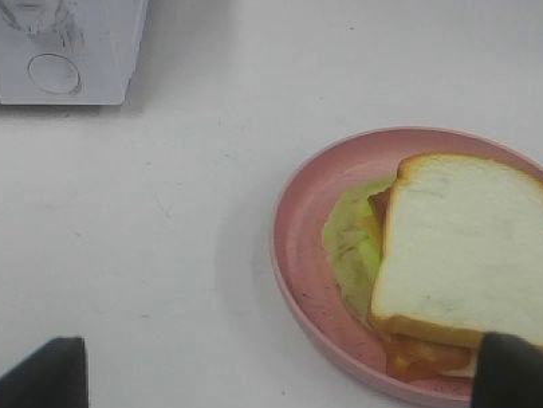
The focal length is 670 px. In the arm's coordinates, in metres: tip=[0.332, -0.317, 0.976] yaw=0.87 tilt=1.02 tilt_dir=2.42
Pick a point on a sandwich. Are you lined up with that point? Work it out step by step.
Sandwich: at (468, 262)
Where the gripper would land if lowered vertically: below the picture
Offset right in the picture ≈ 0.116 m
Offset up in the picture ≈ 0.154 m
Picture right, in the arm's axes = (cos(yaw), sin(yaw)) = (cos(0.87), sin(0.87)) = (0.645, 0.764)
Picture up, in the arm's axes = (-sin(yaw), cos(yaw)) = (-0.764, 0.645)
Move = offset right × picture right + offset up × picture up = 0.116 × (0.645, 0.764) + 0.154 × (-0.764, 0.645) = (-0.043, 0.188) m
Target = tip + move = (0.332, -0.317) + (-0.043, 0.188) = (0.289, -0.129) m
Length of the move = √((-0.043)² + 0.188²) = 0.193 m
Lined up (within 0.02 m)? 0.193 ≥ 0.02, so no
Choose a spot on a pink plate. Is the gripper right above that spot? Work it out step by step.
Pink plate: at (303, 215)
Where the gripper would land if lowered vertically: below the picture
Offset right in the picture ≈ 0.029 m
Offset up in the picture ≈ 0.220 m
Picture right, in the arm's axes = (cos(yaw), sin(yaw)) = (cos(0.87), sin(0.87)) = (0.645, 0.764)
Picture up, in the arm's axes = (-sin(yaw), cos(yaw)) = (-0.764, 0.645)
Move = offset right × picture right + offset up × picture up = 0.029 × (0.645, 0.764) + 0.220 × (-0.764, 0.645) = (-0.149, 0.164) m
Target = tip + move = (0.332, -0.317) + (-0.149, 0.164) = (0.183, -0.153) m
Length of the move = √((-0.149)² + 0.164²) = 0.222 m
Lined up (within 0.02 m)? 0.222 ≥ 0.02, so no
